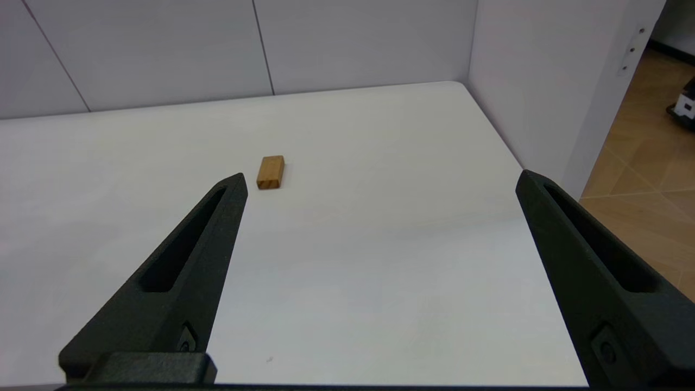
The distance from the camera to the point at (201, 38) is 617 millimeters.
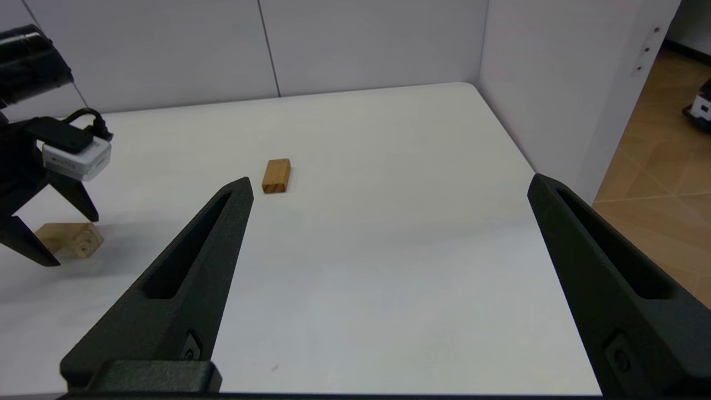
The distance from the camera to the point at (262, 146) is 555 millimeters.
